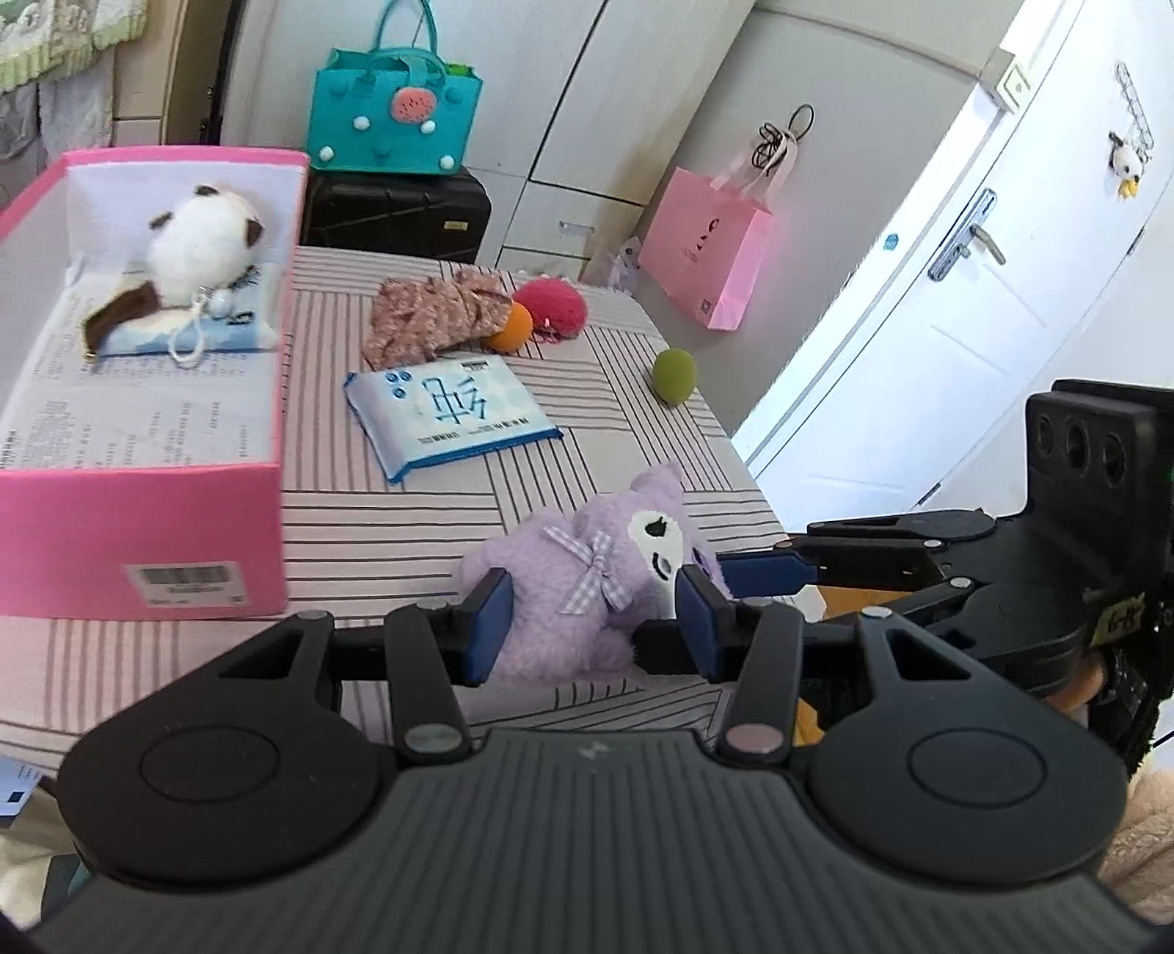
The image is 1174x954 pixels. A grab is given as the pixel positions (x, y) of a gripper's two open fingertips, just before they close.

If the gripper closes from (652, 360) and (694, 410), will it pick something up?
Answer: Yes

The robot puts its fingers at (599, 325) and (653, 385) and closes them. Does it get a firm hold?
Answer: No

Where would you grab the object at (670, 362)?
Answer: [[633, 383], [701, 392]]

